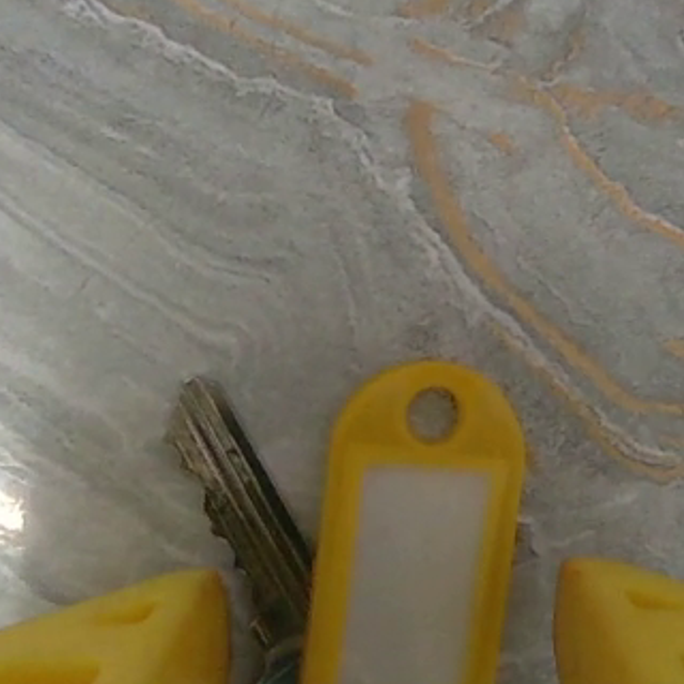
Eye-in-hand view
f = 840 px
Question: Were the wrist camera rolled upside down about its lens axis, would the yellow tag at pixel (415,571) show up to the left or right of the keys at pixel (240,499)?
Answer: left

Question: Copying the photo's arrangement of the yellow tag at pixel (415,571) and the keys at pixel (240,499) onto a shelf, which side would the yellow tag at pixel (415,571) occupy, left or right?
Answer: right

